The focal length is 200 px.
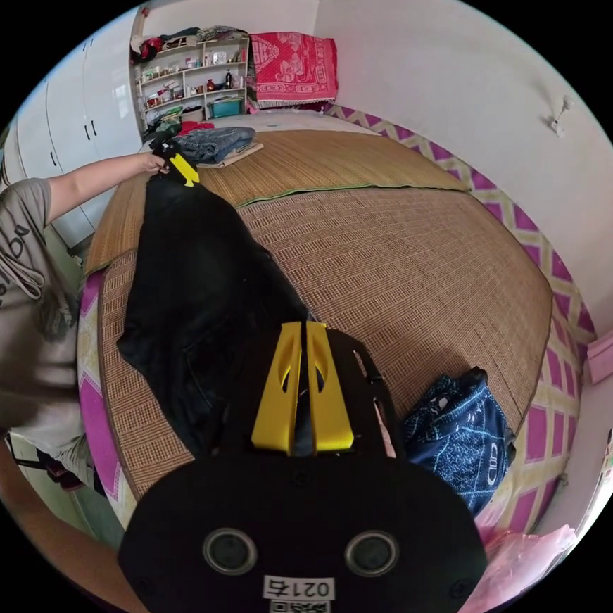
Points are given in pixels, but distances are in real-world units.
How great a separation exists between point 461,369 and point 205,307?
2.470ft

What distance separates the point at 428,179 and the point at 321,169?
37.34 inches

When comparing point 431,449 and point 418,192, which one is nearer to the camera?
point 431,449

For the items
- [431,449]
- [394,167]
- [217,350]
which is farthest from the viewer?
[394,167]

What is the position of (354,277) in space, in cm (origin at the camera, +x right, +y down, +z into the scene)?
(14.9, -9.1, 61.0)

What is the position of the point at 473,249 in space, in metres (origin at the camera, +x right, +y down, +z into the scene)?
(0.904, -0.330, 0.841)

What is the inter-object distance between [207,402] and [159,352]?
0.572 ft

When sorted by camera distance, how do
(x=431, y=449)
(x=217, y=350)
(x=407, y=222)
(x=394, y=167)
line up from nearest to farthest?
(x=431, y=449), (x=217, y=350), (x=407, y=222), (x=394, y=167)

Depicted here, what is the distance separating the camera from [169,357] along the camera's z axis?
391 mm

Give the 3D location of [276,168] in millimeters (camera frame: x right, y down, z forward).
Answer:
(-167, -768, 962)

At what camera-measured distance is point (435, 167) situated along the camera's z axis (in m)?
1.55

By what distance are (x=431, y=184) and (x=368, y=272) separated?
127.6 centimetres

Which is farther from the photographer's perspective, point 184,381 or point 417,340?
point 417,340

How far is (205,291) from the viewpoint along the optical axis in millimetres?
490

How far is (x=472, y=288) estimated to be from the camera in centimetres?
67.7

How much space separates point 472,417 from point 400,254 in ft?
1.95

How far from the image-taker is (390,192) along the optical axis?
978 millimetres

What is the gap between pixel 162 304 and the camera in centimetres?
45.2

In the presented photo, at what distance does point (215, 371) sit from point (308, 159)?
1.29 metres

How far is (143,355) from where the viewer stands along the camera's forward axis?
379 mm

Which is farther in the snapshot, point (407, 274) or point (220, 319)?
point (407, 274)

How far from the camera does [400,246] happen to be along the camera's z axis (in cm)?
72.6

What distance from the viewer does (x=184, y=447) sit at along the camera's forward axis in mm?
311
